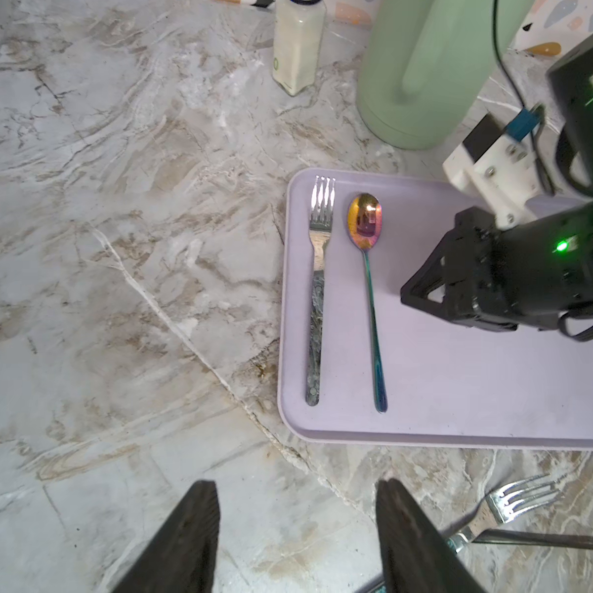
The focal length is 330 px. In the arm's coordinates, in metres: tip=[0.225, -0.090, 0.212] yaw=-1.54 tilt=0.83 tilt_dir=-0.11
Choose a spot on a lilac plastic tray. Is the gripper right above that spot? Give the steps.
Lilac plastic tray: at (529, 390)
Spot straight below the gripper: (268, 453)
Gap right in the image ~ 0.256 m
Gap up in the image ~ 0.050 m
Image right, in the arm's axes = (cos(yaw), sin(yaw)) = (cos(-1.54), sin(-1.54)) = (0.031, -1.000)
Image up, in the arm's axes = (-sin(yaw), cos(yaw)) = (1.000, 0.031)
Move = gap right * image right + gap up * image up = 0.256 * (0.031, -1.000) + 0.050 * (1.000, 0.031) = (0.058, -0.254) m
New position = tip + move = (0.225, -0.090) + (0.058, -0.254) = (0.283, -0.344) m
Length of the move = sqrt(0.058**2 + (-0.254)**2) = 0.261 m
Lined up (within 0.02 m)? 0.261 >= 0.02, so no
